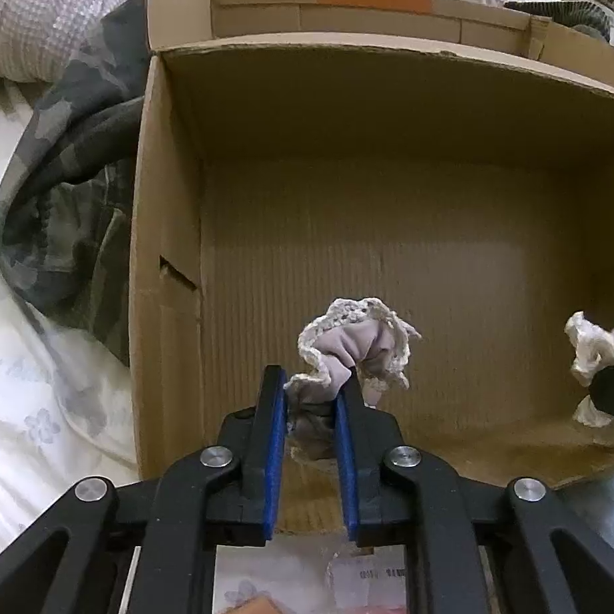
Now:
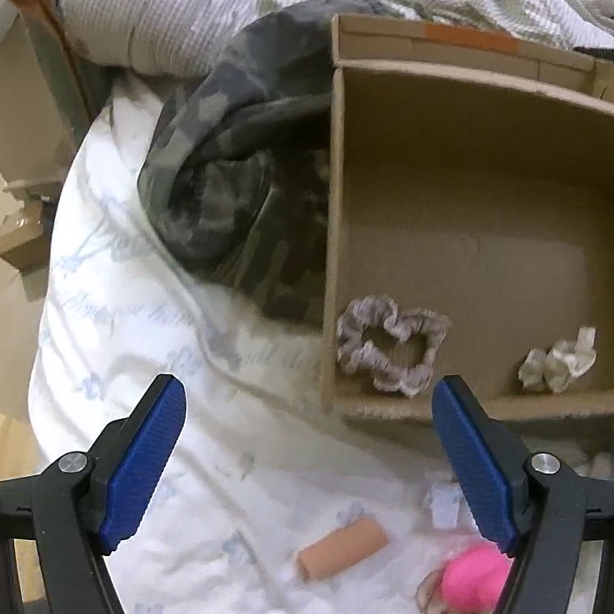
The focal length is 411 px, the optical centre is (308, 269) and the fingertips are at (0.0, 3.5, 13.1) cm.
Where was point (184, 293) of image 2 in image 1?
[37, 344]
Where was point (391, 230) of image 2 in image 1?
[267, 248]
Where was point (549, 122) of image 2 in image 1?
[471, 94]
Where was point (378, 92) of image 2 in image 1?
[220, 76]
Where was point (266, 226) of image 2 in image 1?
[110, 259]
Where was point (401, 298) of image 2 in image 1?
[282, 335]
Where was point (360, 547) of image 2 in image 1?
out of view
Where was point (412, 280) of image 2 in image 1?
[296, 311]
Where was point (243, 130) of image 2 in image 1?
[88, 142]
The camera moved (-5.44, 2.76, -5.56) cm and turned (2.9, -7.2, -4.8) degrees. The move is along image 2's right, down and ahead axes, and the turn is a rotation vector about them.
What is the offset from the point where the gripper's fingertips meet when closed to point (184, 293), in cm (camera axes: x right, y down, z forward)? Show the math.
Same point in image 1: (37, 344)
Lens distortion: too large to triangulate
Estimated depth ≈ 28.5 cm
Right of the camera ≈ -8.9 cm
Down from the camera ≈ 1.7 cm
From the fingertips = (right, down, depth) − fingertips = (-8.9, 1.7, 28.5) − (0.0, 3.5, 13.1) = (-8.9, -1.8, 15.4) cm
Between the fingers? no
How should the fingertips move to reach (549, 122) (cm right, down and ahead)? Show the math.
Same point in image 1: (471, 94)
Lens distortion: too large to triangulate
Estimated depth ≈ 22.8 cm
Right of the camera ≈ 16.1 cm
Down from the camera ≈ -9.8 cm
From the fingertips = (right, down, depth) − fingertips = (16.1, -9.8, 22.8) − (0.0, 3.5, 13.1) = (16.1, -13.3, 9.7) cm
Between the fingers? no
